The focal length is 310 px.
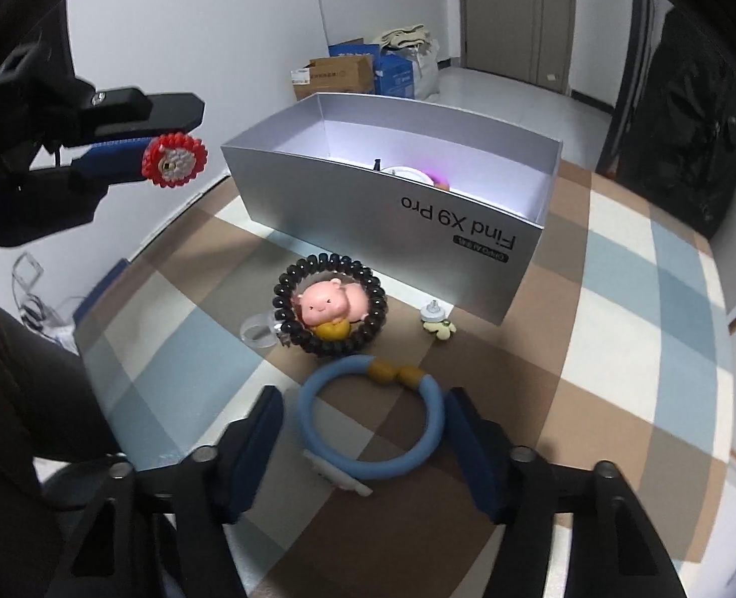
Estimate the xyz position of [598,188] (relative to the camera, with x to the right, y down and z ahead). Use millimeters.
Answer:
(203, -100, 205)

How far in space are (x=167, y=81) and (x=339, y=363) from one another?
0.999 m

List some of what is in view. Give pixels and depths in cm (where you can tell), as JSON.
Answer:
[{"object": "clear ring", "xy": [257, 331]}, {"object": "small yellow flower charm", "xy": [439, 326], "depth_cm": 13.6}, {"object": "blue bracelet", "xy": [371, 429]}, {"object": "silver box", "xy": [398, 223], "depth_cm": 13.0}, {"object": "black bead bracelet", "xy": [332, 314]}]

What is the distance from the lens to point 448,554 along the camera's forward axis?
8.3 centimetres

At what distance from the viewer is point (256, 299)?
0.164 m

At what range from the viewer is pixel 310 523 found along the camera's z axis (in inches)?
3.74

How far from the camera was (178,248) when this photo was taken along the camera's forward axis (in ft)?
0.655

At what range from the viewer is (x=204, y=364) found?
5.55 inches

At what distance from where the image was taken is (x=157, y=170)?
0.078m

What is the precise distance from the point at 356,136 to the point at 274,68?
3.341 feet

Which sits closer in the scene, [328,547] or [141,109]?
[141,109]

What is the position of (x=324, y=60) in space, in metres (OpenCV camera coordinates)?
(-0.165, -0.921, 0.920)

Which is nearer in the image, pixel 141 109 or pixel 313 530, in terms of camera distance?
pixel 141 109

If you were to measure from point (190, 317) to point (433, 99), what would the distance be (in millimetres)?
1649

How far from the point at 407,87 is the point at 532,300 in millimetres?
1351

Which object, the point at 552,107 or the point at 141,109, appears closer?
the point at 141,109

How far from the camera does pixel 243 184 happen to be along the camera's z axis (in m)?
0.177

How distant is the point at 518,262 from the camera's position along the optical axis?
107 mm
